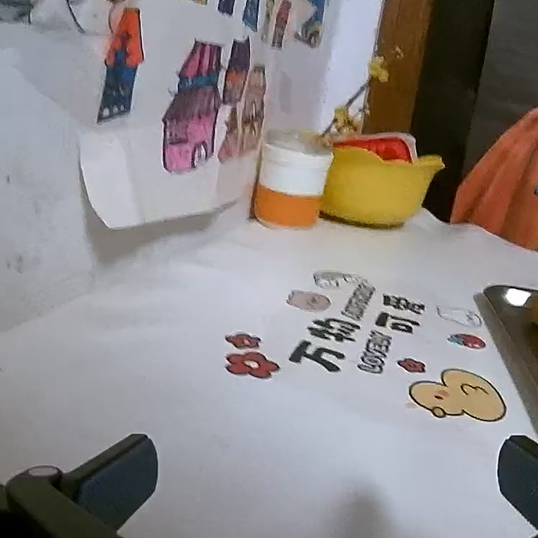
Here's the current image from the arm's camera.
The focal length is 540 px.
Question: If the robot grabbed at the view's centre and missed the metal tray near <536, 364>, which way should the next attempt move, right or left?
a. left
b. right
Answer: b

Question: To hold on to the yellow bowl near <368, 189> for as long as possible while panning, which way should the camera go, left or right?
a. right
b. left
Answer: a

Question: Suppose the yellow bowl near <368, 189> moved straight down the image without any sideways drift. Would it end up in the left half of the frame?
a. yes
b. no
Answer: b

